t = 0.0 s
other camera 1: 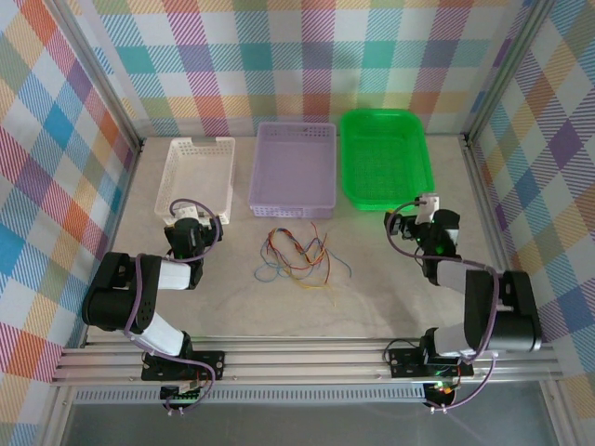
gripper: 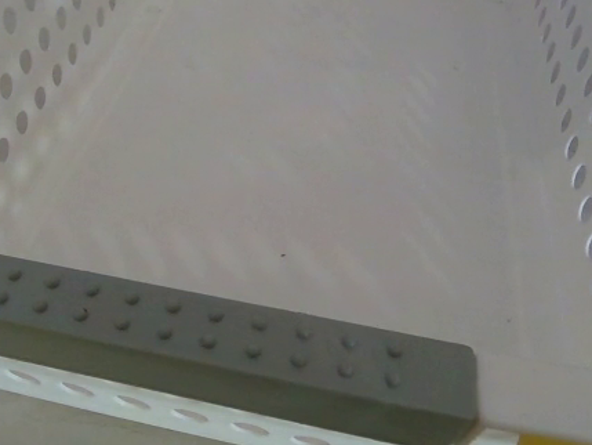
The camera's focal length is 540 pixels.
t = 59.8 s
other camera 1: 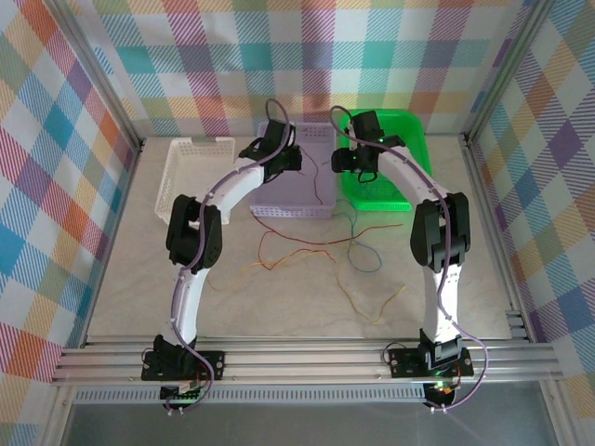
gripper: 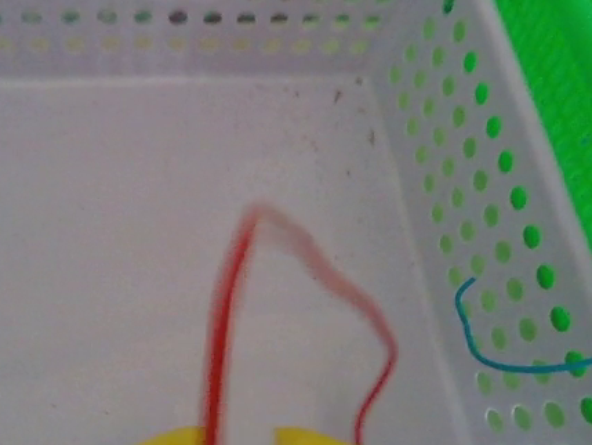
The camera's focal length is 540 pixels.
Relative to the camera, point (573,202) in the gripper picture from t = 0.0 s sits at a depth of one hundred eighty-nine millimetres.
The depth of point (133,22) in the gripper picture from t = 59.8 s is two hundred twenty-five millimetres.
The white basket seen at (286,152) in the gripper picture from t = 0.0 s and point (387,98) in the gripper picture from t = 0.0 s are fifty-six millimetres apart.
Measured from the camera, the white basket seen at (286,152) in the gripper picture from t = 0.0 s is two hundred seventeen millimetres away.
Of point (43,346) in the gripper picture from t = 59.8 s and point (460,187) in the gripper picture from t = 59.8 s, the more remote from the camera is point (460,187) in the gripper picture from t = 59.8 s.
